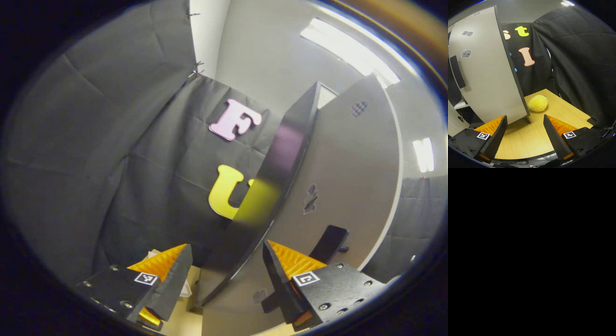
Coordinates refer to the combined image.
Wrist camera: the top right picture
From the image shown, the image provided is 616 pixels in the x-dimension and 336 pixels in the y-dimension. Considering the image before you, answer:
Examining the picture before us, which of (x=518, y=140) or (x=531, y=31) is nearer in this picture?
(x=518, y=140)

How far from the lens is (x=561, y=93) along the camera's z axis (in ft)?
3.183

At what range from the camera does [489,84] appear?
0.259 m

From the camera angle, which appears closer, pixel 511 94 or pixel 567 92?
pixel 511 94

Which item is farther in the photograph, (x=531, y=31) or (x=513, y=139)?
(x=531, y=31)

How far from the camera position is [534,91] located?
40.18 inches

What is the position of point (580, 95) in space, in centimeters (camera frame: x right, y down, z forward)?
(54.2, 14.4, 68.6)

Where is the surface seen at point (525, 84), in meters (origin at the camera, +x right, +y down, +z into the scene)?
(-0.088, 0.009, 0.951)

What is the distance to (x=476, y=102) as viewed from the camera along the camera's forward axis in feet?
0.743

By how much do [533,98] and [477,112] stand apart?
47.8 cm

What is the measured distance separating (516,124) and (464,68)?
0.534 m

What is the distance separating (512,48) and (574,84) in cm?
87.4

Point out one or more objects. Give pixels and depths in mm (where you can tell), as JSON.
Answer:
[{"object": "yellow plush toy", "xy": [538, 103], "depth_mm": 587}, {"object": "black cloth wall", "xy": [585, 70], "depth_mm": 578}, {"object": "wooden table", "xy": [524, 142]}]

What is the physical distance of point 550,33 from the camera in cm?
71.3

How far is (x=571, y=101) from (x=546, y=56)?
0.729m

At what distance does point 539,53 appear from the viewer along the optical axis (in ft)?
3.042

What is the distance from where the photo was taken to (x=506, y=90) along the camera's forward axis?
0.311 meters

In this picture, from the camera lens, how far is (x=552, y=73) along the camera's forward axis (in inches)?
39.12
